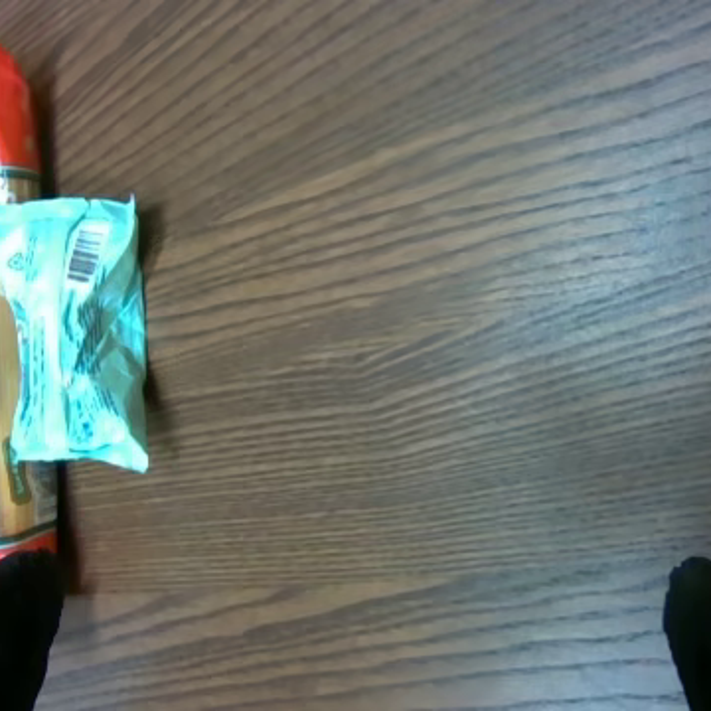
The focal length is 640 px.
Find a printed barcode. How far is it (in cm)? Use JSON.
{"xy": [89, 236], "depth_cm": 28.5}
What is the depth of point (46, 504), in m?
0.326
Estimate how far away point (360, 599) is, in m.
0.263
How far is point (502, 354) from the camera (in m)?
0.228
